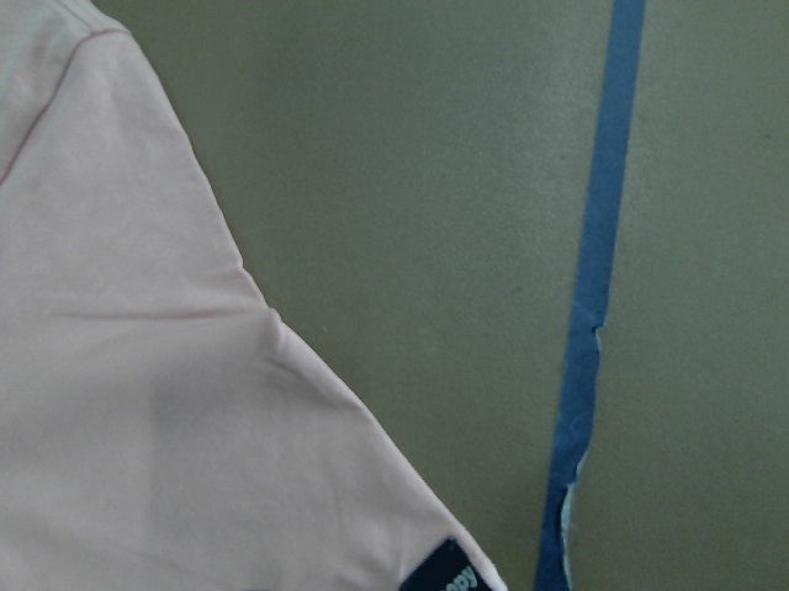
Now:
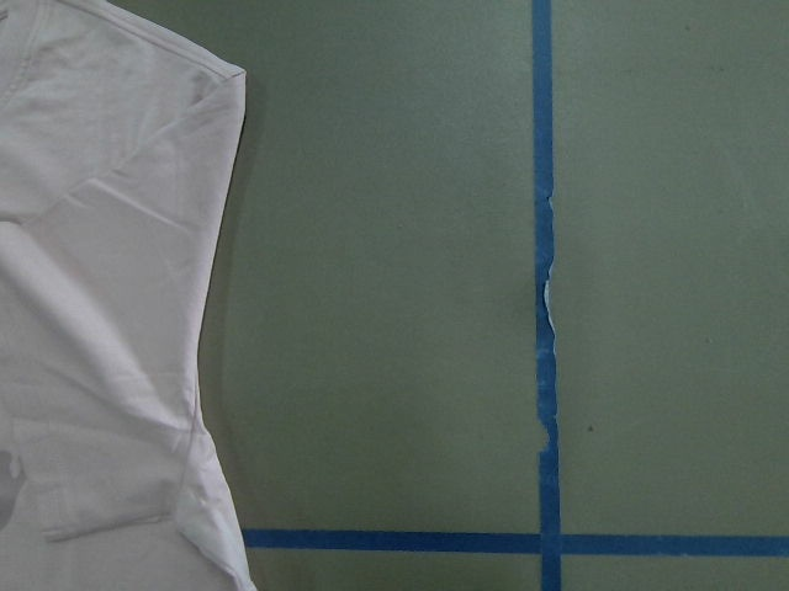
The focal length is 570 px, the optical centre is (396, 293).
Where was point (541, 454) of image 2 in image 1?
out of view
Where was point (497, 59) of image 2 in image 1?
[542, 78]
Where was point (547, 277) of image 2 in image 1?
[574, 478]
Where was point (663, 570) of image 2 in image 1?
out of view
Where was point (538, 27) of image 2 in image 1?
[618, 41]
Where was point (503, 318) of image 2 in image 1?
[476, 540]
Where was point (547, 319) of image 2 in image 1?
[561, 561]
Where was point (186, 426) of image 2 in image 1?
out of view
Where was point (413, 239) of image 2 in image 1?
[339, 356]
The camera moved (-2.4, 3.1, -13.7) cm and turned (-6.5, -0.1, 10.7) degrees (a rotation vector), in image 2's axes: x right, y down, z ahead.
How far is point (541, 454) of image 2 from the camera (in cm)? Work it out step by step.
Same point in image 1: out of view, so can't triangulate
Depth ≈ 29.1 cm
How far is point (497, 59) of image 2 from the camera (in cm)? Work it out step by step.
Same point in image 1: (542, 78)
Lens distortion: small
Corrected for the turn = (542, 78) rotated by (6.5, 0.1, -10.7) degrees = (500, -25)
Shift in y = -25 − 59 = -84 px
Pixels from centre = -25 − 293 = -318 px
Depth = (focal length × move down − pixels from centre × move ahead) ÷ shift = (570 × 3.1 − (-318) × (-13.7)) ÷ (-84) = (1767 − 4356.6) ÷ (-84) = -2589.6 ÷ (-84) = 30.8 cm
